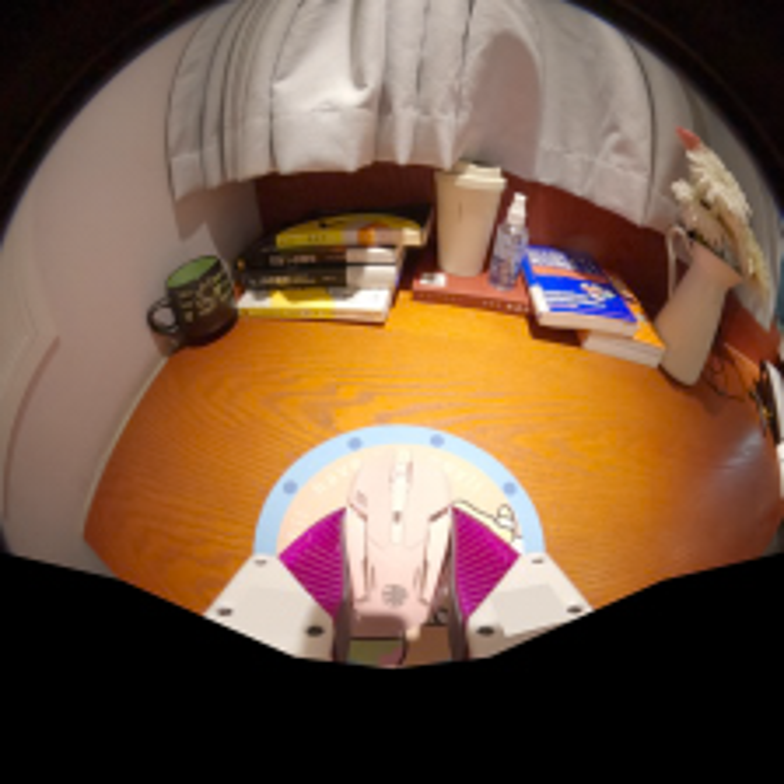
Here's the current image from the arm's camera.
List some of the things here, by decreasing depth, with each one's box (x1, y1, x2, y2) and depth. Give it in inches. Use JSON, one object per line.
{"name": "book", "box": [413, 256, 532, 315], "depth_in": 15.4}
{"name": "book", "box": [234, 238, 399, 270], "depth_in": 14.7}
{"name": "book", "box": [238, 287, 396, 322], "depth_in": 14.4}
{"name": "book", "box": [270, 203, 434, 248], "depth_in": 14.2}
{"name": "book", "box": [522, 245, 637, 336], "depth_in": 13.4}
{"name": "clear spray bottle", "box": [490, 192, 528, 290], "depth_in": 12.6}
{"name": "black mug", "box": [147, 256, 238, 350], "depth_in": 12.0}
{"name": "book", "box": [578, 273, 665, 368], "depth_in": 11.9}
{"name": "white tumbler", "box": [434, 161, 508, 276], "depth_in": 11.8}
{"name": "round blue mouse pad", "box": [256, 427, 546, 556], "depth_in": 9.2}

